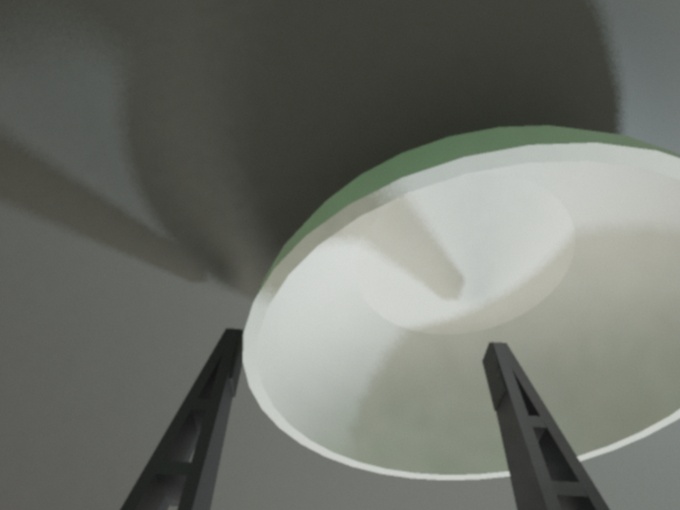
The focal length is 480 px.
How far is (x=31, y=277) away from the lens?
13.7 cm

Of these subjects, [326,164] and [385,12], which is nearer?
[385,12]

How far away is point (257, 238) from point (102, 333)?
6.6 cm

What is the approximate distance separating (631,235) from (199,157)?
0.10 metres

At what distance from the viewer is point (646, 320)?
125 mm

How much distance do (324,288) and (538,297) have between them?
0.206 ft

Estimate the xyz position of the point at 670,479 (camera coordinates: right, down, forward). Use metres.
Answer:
(0.154, 0.104, 0.229)

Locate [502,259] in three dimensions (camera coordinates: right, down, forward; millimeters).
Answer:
(44, 1, 131)

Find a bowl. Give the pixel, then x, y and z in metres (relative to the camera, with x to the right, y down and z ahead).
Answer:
(476,278), at (0.038, 0.006, 0.135)

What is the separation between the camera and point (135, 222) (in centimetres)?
12.5

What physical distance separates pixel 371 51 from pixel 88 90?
0.06 m

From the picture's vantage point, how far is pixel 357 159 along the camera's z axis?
0.374ft

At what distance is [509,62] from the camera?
0.10m

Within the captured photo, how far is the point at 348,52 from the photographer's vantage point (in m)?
0.10

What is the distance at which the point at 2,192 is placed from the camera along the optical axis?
0.388 ft

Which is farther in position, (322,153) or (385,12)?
(322,153)

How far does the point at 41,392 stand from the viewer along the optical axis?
17.5 centimetres
